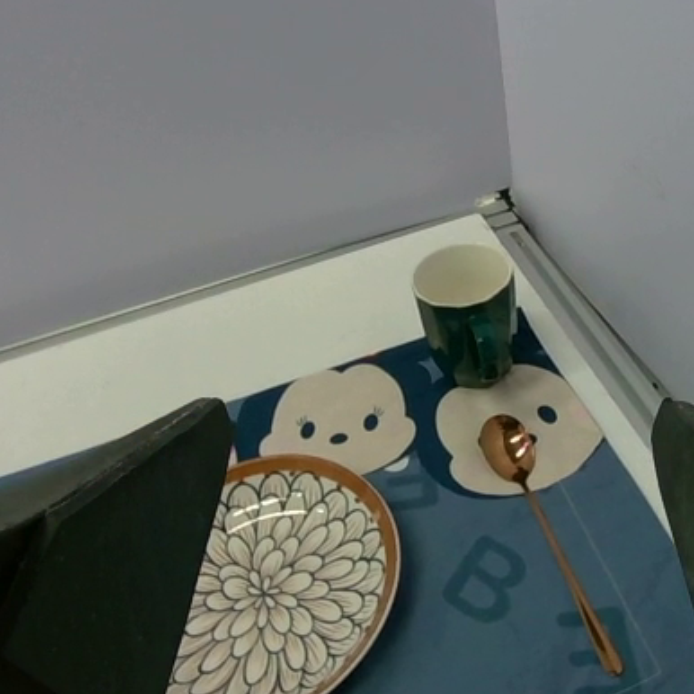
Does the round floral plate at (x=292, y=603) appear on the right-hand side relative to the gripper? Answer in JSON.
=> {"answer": false}
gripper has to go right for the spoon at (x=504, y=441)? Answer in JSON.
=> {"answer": true}
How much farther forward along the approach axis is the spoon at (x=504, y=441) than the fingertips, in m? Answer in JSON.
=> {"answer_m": 0.205}
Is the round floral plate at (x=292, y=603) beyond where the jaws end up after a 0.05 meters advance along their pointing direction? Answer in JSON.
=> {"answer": true}
